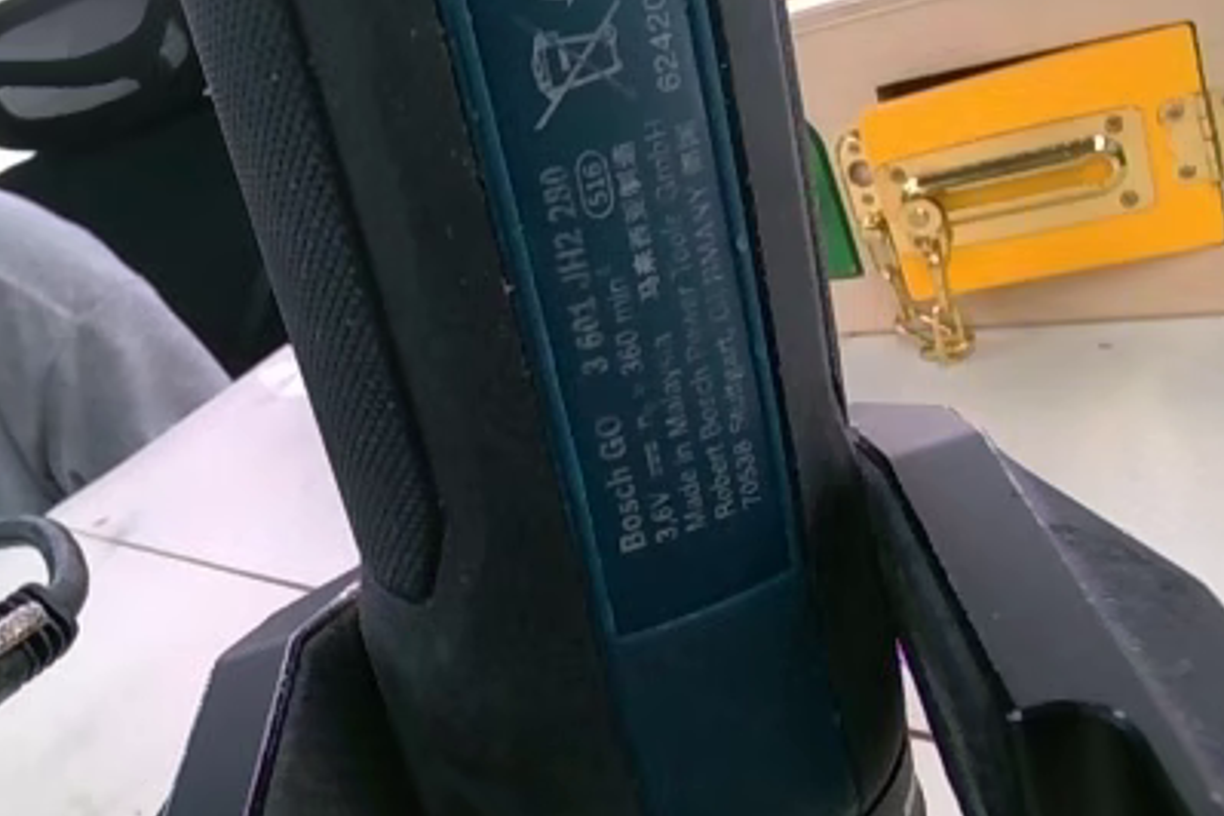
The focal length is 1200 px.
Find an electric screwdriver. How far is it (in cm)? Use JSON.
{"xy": [565, 363], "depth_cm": 6.3}
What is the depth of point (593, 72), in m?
0.060
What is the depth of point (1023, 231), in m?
0.367
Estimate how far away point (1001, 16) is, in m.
0.346
